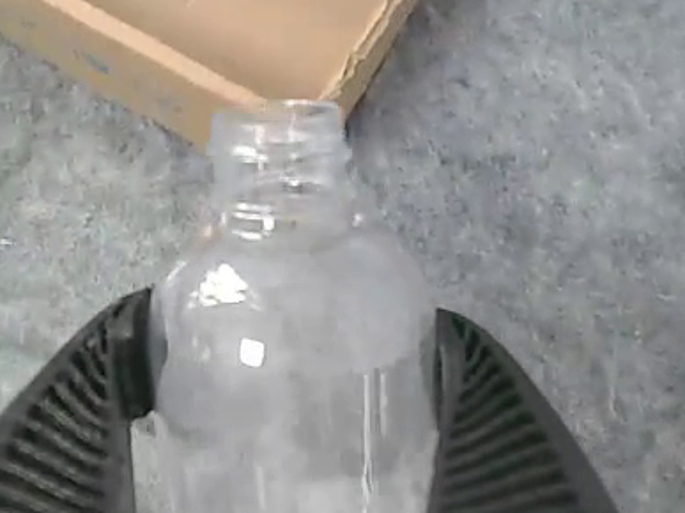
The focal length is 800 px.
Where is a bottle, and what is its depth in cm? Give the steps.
Position in the image: (296, 317)
Edge pixels: (159, 365), (433, 361)
Size in the image = √((433 - 159)² + (365 - 361)²) = 274 px
Actual size ≈ 4.1 cm
Distance = focal length × actual size / size in the image = 800 × 4.1 / 274 = 12.0 cm
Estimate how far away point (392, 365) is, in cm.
11.8
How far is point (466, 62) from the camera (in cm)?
25.6
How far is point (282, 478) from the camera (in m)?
0.117
